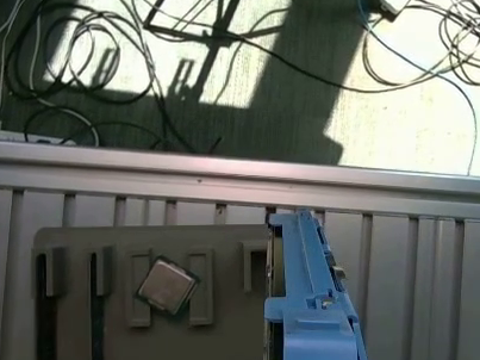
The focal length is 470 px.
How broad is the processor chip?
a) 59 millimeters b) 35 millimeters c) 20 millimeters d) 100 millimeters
b)

